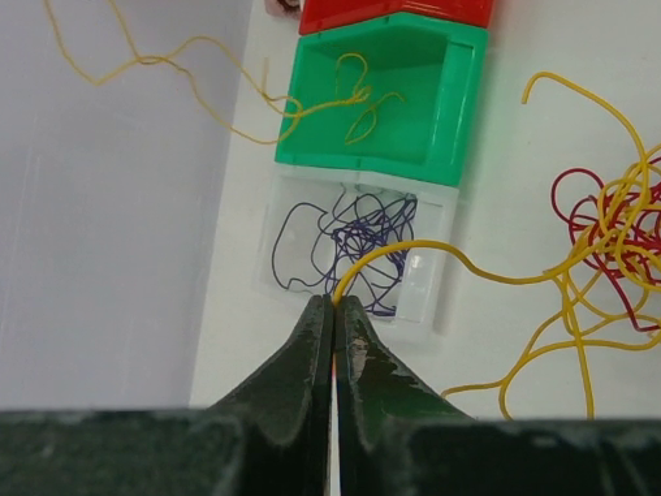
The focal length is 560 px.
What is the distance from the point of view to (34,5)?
0.645 m

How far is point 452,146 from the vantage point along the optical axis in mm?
417

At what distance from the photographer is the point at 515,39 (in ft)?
1.385

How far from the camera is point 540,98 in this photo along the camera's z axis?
0.399m

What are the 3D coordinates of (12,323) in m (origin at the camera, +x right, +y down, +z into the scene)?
(-0.369, 0.087, 0.659)

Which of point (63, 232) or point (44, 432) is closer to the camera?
point (44, 432)

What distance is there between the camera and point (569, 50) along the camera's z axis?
386 mm

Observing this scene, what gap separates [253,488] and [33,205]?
0.715 metres

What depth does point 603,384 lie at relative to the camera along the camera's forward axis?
1.128 ft

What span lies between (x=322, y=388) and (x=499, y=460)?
5.9cm

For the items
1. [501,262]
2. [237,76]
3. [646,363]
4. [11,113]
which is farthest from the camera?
[237,76]

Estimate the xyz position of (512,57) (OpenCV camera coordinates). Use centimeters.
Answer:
(13.9, -14.6, 42.3)

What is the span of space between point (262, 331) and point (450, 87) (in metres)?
0.364

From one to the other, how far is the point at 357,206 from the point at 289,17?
0.895 feet

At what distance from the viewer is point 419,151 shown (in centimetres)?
48.4

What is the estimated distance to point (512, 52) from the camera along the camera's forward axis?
424 millimetres

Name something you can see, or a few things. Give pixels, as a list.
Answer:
- yellow strand [493,277]

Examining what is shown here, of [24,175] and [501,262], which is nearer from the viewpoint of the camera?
[501,262]
